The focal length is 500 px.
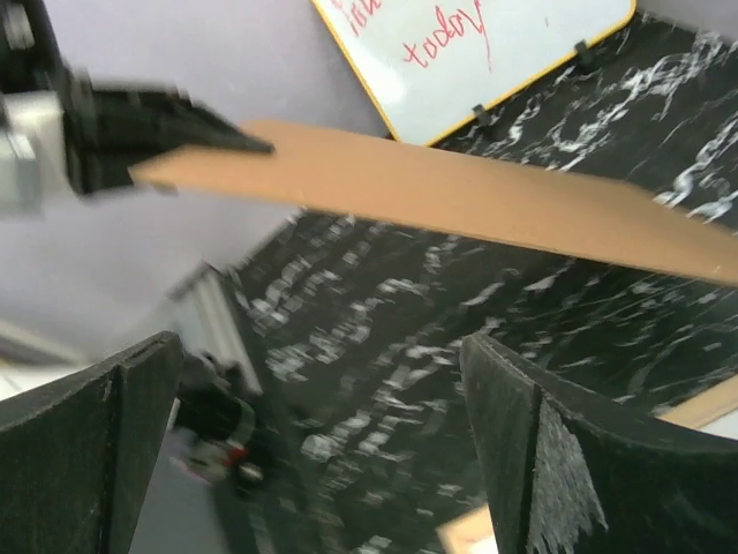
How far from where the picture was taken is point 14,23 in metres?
0.311

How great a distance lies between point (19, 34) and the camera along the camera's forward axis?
0.315 meters

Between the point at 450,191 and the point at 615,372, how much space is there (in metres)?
0.281

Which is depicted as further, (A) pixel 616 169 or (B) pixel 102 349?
(B) pixel 102 349

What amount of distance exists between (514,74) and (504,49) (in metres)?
0.036

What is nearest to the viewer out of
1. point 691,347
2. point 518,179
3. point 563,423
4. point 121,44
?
point 563,423

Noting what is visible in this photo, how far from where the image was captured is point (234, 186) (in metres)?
0.288

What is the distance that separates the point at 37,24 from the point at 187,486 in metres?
0.583

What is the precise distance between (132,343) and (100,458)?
87.6 cm

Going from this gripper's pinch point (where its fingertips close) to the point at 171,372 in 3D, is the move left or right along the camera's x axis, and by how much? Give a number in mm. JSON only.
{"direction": "left", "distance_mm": 41}

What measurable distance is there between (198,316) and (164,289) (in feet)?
0.300

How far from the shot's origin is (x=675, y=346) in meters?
0.484

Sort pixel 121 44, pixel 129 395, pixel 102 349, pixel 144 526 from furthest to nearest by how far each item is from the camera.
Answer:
1. pixel 102 349
2. pixel 144 526
3. pixel 121 44
4. pixel 129 395

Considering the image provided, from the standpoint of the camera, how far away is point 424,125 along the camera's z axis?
0.726 m

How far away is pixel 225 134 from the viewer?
350 millimetres

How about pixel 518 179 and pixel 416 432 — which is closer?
pixel 518 179

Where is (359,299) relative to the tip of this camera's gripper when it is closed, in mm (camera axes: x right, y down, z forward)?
(1, 12, 542)

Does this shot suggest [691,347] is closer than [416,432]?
Yes

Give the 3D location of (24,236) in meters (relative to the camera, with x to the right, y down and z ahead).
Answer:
(-0.506, -0.060, 0.705)

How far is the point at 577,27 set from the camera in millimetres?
668

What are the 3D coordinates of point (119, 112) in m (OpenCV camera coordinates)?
(-0.160, -0.105, 0.311)

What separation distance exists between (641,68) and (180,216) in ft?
2.258

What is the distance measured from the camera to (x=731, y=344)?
0.463 meters

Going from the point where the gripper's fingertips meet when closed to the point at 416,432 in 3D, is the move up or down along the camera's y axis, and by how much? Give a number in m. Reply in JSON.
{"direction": "down", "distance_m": 0.155}

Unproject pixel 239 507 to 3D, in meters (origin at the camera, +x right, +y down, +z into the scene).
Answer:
(-0.166, 0.293, 0.624)

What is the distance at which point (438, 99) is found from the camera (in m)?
0.711

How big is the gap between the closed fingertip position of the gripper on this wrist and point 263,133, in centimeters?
31.9
